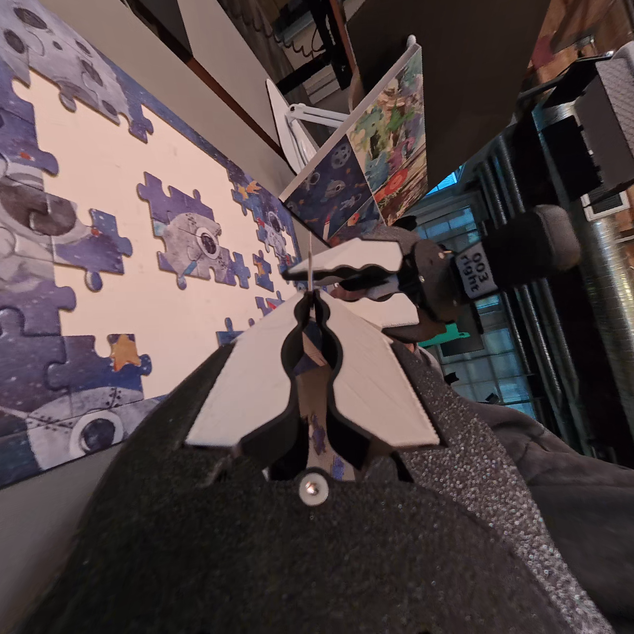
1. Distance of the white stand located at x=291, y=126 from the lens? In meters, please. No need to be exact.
0.47 m
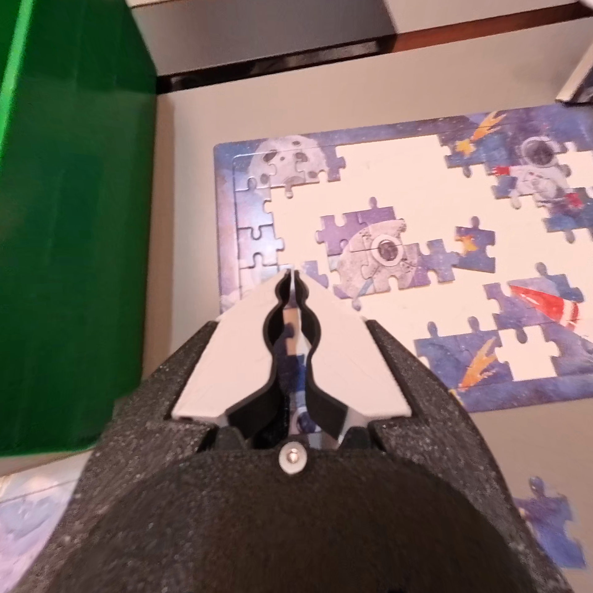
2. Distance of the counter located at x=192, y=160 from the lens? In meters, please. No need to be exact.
0.20 m
